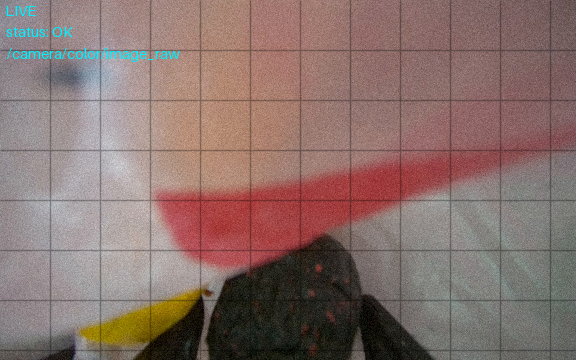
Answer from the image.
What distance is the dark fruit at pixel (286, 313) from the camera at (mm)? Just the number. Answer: 68
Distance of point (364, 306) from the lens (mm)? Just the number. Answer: 83
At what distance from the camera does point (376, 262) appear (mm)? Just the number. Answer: 98
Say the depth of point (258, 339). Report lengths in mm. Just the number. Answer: 67
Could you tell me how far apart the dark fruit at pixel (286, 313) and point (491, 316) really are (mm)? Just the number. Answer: 87
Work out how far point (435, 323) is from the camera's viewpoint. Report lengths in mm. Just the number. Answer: 90
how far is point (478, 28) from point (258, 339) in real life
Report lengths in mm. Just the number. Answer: 149
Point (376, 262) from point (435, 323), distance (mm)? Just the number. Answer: 33
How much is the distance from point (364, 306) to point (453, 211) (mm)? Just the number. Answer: 55
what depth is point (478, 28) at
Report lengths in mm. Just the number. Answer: 98
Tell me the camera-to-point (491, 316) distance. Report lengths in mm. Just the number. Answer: 86
